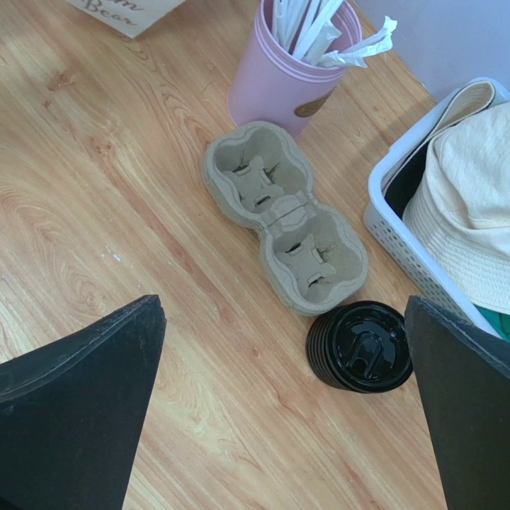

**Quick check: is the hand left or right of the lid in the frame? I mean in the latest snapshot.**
left

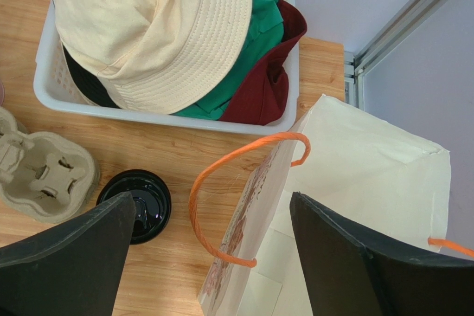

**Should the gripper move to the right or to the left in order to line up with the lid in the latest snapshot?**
left

